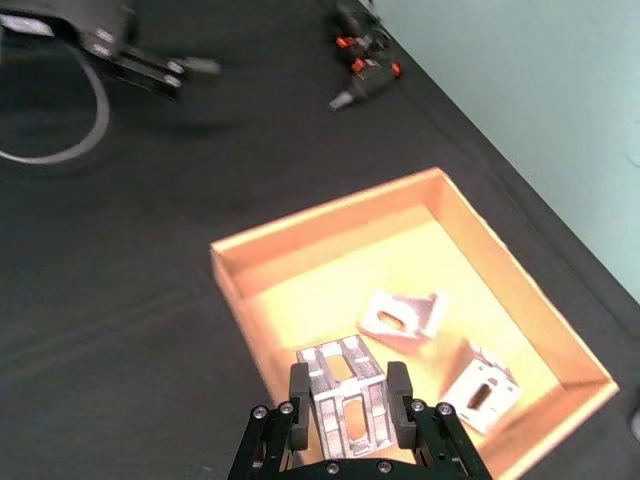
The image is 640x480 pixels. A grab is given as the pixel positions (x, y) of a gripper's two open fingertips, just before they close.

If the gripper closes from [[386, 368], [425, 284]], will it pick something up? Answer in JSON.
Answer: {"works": true}

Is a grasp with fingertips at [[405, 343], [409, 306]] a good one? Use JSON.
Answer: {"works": false, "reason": "too_narrow"}

